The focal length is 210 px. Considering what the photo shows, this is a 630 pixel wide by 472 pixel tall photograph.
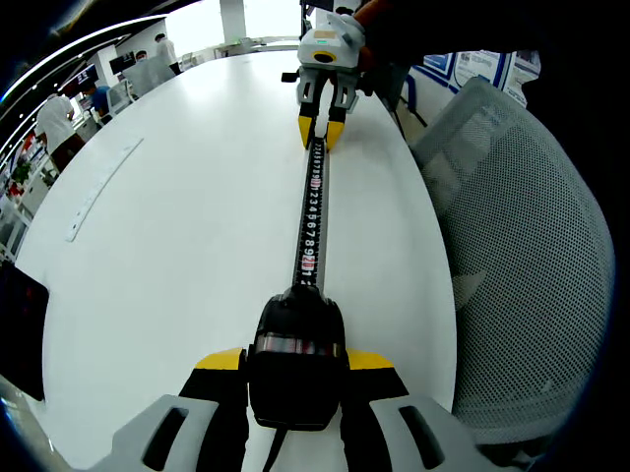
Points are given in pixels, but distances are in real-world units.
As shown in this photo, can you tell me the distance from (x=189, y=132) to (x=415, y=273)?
0.461 meters

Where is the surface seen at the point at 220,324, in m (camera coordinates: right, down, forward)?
(-0.073, 0.066, 0.166)

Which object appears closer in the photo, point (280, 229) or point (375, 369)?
point (375, 369)

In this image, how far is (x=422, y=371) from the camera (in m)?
0.144

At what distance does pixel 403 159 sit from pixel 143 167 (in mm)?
458

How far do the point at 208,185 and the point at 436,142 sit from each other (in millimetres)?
361

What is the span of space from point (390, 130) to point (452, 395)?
1.408 ft

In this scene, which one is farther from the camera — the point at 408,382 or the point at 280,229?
the point at 280,229

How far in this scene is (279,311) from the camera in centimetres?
9.4

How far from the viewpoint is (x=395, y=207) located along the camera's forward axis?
9.16 inches

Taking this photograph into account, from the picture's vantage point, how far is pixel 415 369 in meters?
0.146

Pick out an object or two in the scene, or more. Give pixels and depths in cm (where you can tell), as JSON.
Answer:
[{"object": "case", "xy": [296, 354], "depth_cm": 7.8}, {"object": "grey mesh chair", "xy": [532, 246]}]

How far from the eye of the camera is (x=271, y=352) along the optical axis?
0.256 feet

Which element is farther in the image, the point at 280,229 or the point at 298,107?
the point at 298,107

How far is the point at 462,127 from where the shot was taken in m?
0.214

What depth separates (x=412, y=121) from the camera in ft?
5.811

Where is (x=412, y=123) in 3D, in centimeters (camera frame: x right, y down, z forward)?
(118.7, -136.1, 174.0)

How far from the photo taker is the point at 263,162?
0.270 meters
